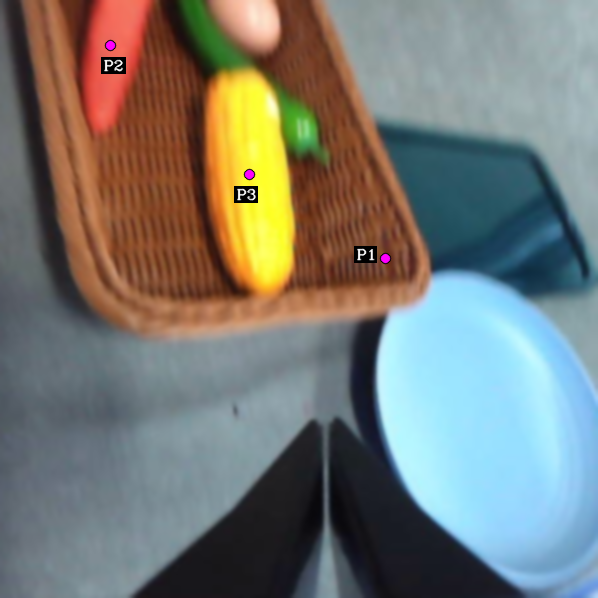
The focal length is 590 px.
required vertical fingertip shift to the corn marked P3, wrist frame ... Up by 1.9 cm
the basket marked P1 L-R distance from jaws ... Right by 3.4 cm
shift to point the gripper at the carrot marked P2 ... Left by 12.0 cm, up by 8.4 cm
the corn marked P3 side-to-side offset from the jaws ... Left by 4.2 cm
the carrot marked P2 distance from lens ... 32.9 cm
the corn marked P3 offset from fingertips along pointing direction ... 21.4 cm
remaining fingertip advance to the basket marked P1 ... 23.6 cm
